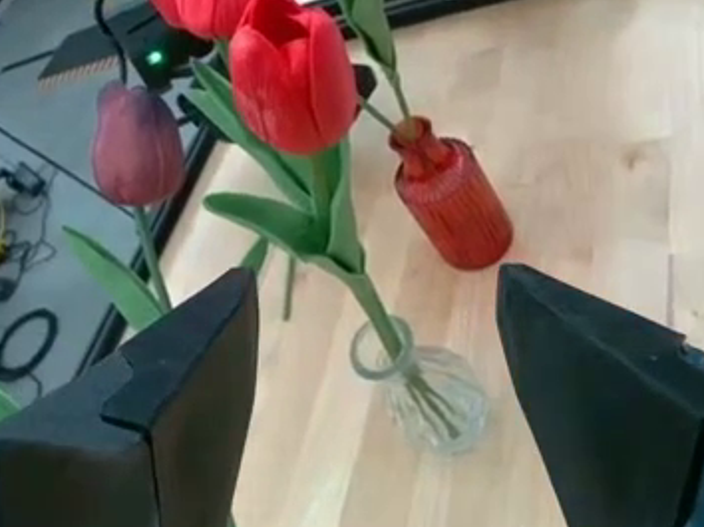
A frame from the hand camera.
Prompt: Would the leaf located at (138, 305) have to move rightward in the picture to reach its centre?
Response: yes

Prompt: With the photo rotated by two full turns, is the red vase to the right or left of the leaf?
Response: right

